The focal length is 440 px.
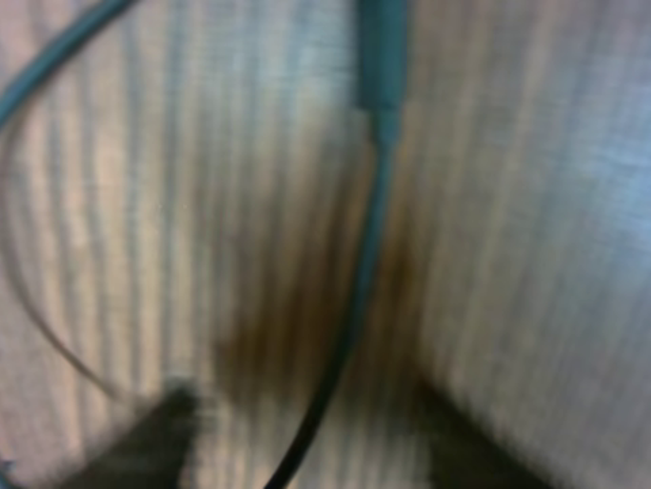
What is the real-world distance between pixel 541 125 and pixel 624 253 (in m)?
0.027

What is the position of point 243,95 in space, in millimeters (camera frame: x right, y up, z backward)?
(-15, 27, -81)

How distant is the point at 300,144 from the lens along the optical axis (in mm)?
82

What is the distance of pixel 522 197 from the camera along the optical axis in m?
0.077

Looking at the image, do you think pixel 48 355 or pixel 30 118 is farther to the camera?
pixel 48 355

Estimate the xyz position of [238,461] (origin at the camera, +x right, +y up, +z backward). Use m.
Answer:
(-0.023, -0.058, -0.117)

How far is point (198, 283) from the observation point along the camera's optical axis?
3.87 inches

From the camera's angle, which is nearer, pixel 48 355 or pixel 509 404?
pixel 509 404

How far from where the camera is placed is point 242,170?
0.086 metres

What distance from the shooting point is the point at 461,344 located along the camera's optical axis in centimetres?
9.0

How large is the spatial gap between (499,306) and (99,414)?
110 mm

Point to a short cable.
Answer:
(364, 294)

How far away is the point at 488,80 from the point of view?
0.235ft

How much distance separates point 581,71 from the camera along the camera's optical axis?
69mm

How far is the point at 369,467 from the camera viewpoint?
0.354ft

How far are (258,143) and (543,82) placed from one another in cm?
5.0

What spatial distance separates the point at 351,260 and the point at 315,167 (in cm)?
2.0
